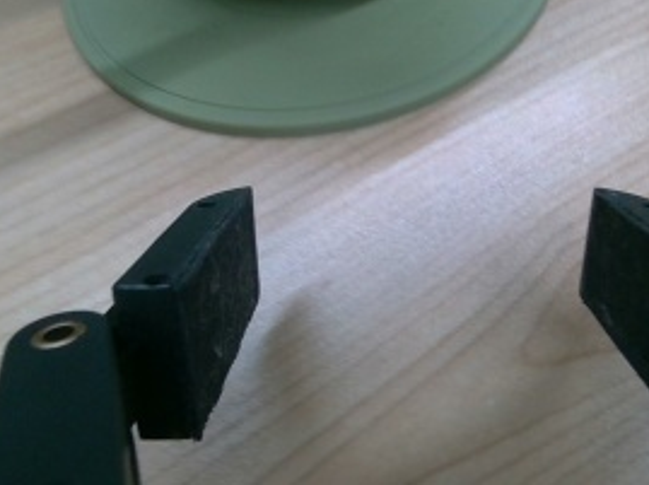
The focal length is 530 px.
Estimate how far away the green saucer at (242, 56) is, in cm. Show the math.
Actual size: about 13.8 cm
Edges: (66, 20), (534, 20)
Apparent size = 534 - 66 = 468 px
Distance from the camera = focal length * actual size / apparent size = 530 * 13.8 / 468 = 15.6 cm
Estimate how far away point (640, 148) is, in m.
0.127
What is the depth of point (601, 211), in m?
0.088
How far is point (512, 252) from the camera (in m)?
0.116
